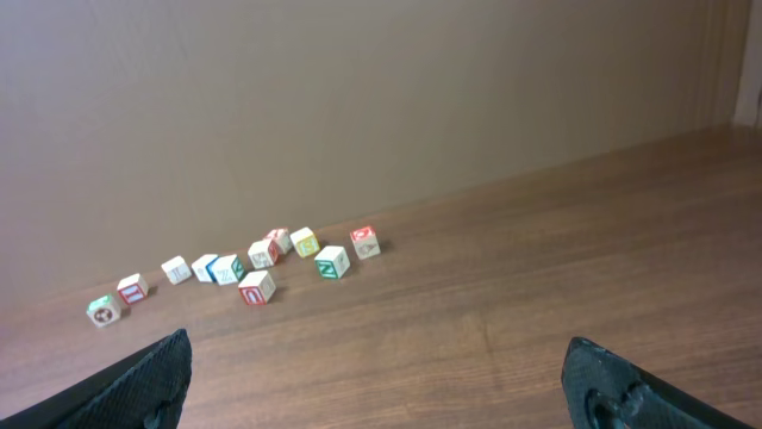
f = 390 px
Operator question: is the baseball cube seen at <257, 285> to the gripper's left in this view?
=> Yes
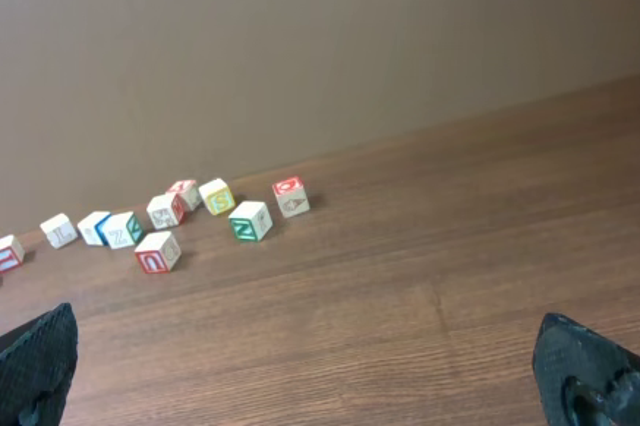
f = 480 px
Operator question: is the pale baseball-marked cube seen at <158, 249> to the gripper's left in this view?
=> Yes
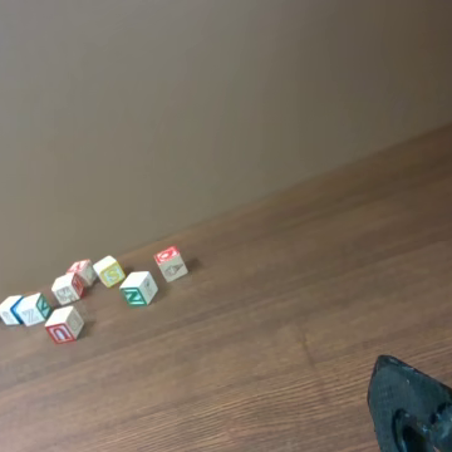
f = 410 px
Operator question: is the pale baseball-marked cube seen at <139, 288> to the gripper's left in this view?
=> Yes
